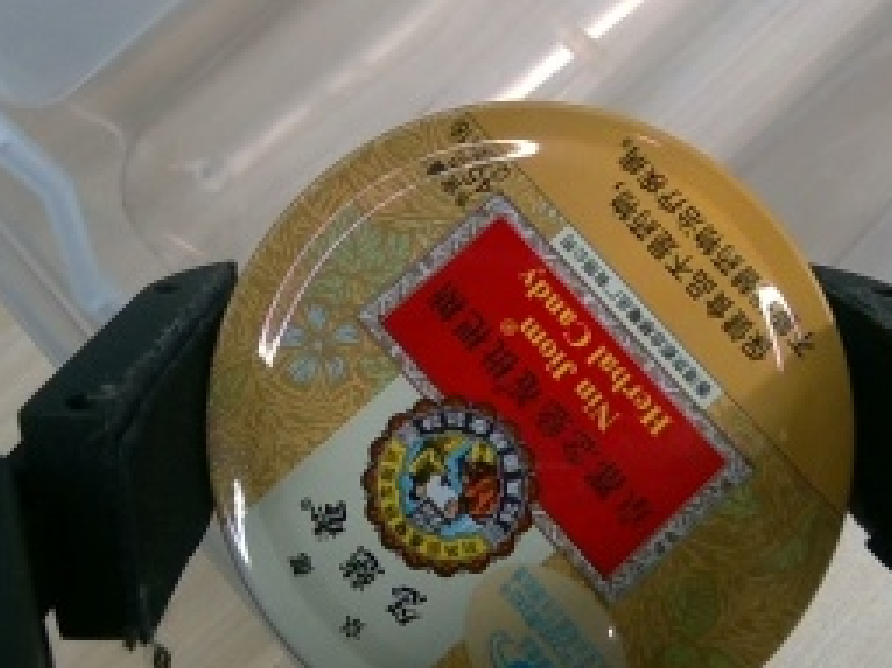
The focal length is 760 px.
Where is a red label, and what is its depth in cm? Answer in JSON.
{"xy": [494, 330], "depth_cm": 7.9}
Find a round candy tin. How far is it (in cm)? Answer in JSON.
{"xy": [533, 449], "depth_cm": 7.7}
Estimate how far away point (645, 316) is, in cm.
7.9
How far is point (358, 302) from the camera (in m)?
0.079
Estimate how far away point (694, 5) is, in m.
0.236
